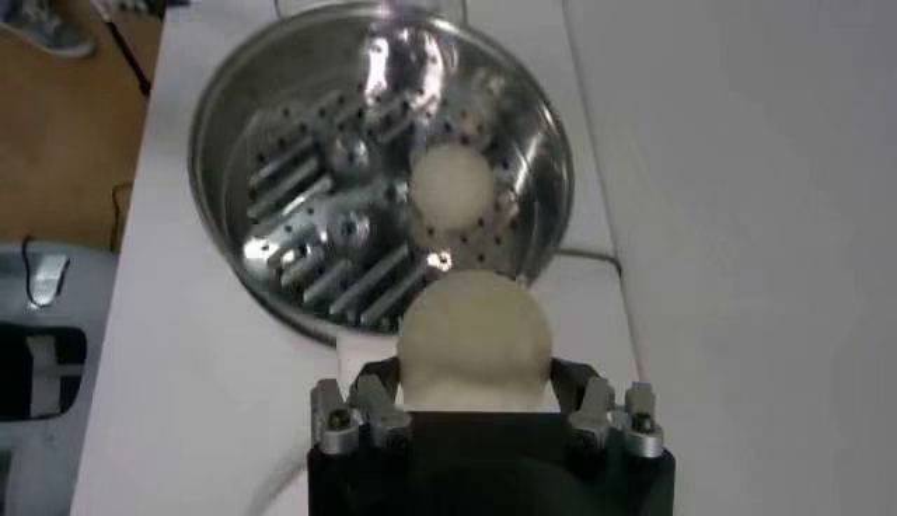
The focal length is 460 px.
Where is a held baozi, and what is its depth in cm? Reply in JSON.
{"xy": [470, 337], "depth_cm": 22.4}
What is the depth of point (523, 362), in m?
0.222
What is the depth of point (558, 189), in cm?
37.3
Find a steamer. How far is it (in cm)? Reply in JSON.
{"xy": [282, 128], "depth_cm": 42.4}
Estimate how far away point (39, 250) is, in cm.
96.3
